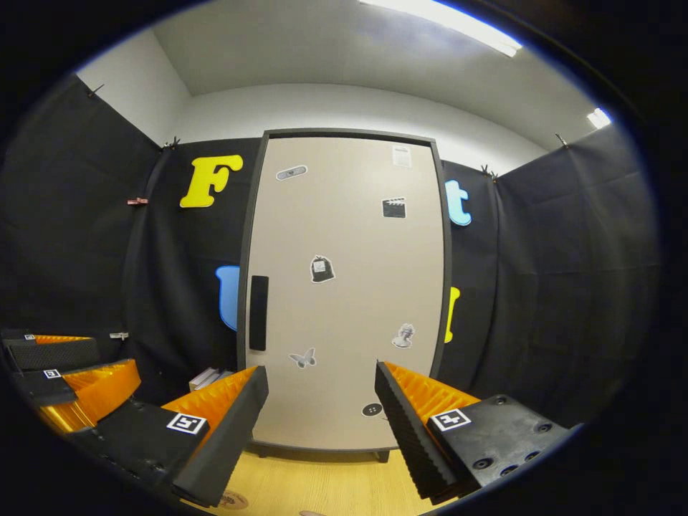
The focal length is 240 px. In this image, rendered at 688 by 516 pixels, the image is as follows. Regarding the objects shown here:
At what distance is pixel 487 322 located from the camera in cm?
101.7

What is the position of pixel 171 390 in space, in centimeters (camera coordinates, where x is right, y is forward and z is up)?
(-81.0, 70.2, -73.3)

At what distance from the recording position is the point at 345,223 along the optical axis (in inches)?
16.15

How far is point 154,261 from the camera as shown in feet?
2.550

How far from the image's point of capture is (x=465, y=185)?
110.3 centimetres

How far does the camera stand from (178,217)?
851mm

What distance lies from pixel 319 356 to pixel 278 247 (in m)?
0.238

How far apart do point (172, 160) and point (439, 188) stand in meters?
1.281

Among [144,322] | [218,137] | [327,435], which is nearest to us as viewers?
[327,435]

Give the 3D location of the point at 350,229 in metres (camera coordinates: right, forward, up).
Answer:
(0.011, 0.409, 0.057)

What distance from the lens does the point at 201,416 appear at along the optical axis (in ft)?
0.212

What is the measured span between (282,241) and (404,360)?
0.341 metres

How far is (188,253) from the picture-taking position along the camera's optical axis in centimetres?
82.7

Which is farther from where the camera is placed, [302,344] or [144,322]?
[144,322]

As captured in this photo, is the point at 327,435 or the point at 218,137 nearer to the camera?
the point at 327,435

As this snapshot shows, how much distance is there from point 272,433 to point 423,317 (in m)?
0.444

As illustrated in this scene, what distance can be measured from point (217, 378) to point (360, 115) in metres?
1.658

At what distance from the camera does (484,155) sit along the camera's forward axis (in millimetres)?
1252

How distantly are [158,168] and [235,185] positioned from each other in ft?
1.763

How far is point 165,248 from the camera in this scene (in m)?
0.796

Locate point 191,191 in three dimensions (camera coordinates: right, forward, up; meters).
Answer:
(-0.709, 0.878, 0.367)

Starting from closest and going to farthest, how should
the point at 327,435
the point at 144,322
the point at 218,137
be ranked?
the point at 327,435, the point at 144,322, the point at 218,137

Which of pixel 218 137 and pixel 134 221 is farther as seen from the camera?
pixel 218 137
